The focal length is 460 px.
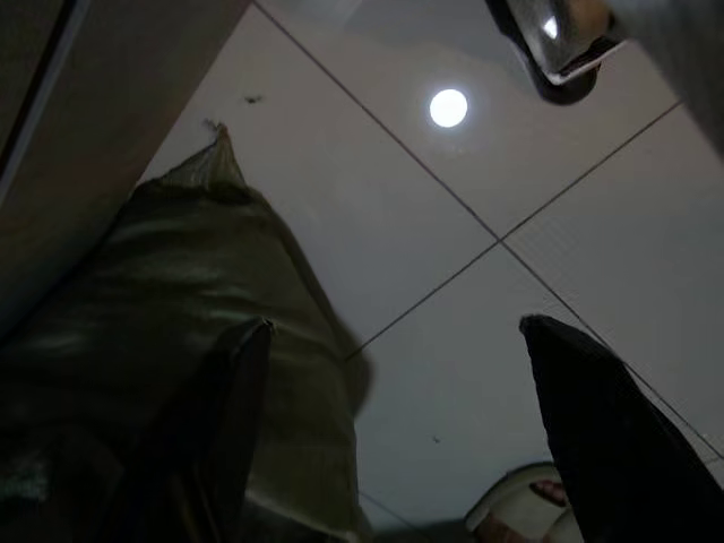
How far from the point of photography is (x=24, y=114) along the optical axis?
9.94 inches

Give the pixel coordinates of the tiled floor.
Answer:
[451,283]

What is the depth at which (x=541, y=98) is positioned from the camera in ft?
1.71

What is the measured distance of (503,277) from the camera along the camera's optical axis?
0.65m

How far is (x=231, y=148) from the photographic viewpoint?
0.57 meters

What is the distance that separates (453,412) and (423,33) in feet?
1.98

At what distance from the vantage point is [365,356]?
0.75m

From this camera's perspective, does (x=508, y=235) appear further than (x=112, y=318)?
Yes

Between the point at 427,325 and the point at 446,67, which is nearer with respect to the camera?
the point at 446,67

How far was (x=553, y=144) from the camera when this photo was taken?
1.788 feet

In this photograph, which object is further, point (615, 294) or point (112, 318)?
point (615, 294)

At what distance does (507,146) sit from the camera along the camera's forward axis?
550mm

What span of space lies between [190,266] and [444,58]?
0.37 meters

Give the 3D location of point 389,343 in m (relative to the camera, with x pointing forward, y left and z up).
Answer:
(0.731, -0.041, -0.121)

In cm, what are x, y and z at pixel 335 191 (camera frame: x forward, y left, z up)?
(59.4, 3.7, 9.8)

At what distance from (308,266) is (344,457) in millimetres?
262

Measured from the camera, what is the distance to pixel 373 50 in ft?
1.65

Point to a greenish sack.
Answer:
(192, 341)

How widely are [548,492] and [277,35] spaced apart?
87.7cm
